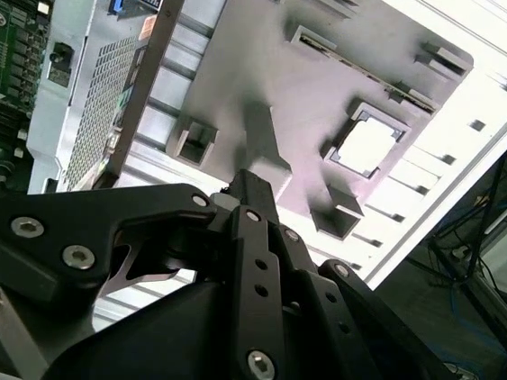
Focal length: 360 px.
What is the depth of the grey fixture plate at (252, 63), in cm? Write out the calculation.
Physical size ≈ 21.6 cm
Opposite edges: (208, 48), (413, 140)
Size in the image = √((413 - 208)² + (140 - 48)²) = 225 px
Distance = focal length · physical size / size in the image = 360 · 21.6 / 225 = 34.6 cm
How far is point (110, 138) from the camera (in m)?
0.319
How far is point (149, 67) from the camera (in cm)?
31.2
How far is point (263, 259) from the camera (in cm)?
9.9
